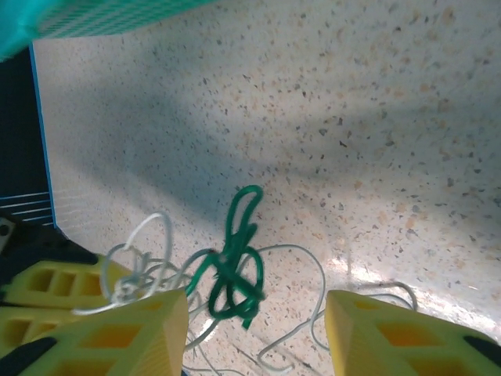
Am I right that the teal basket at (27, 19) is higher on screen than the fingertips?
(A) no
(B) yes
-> (B) yes
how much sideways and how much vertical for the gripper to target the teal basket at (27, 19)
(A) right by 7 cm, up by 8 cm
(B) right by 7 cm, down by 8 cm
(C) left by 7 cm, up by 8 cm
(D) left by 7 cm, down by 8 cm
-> (C) left by 7 cm, up by 8 cm
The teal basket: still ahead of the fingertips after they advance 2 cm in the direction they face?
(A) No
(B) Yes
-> (B) Yes
